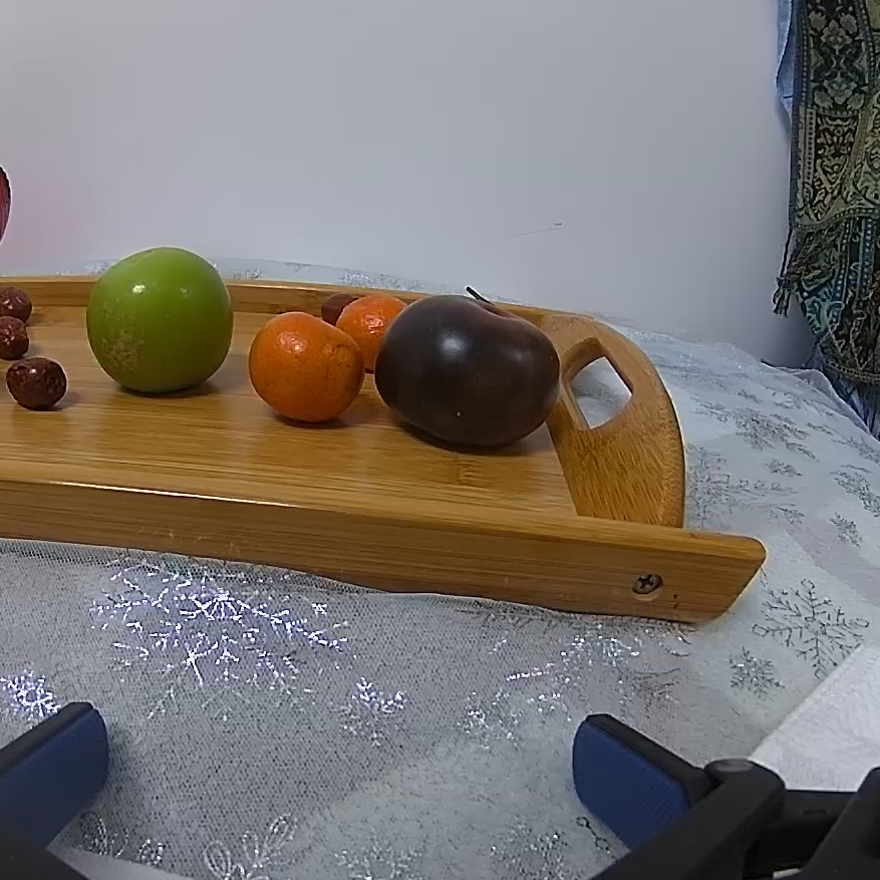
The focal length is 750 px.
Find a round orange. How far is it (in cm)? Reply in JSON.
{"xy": [303, 364], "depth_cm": 24.9}
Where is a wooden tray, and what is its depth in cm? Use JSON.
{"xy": [298, 514], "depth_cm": 18.0}
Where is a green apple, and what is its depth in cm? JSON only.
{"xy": [159, 310], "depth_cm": 25.9}
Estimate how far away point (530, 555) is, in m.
0.179
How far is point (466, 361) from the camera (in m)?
0.236
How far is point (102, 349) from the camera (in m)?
0.267
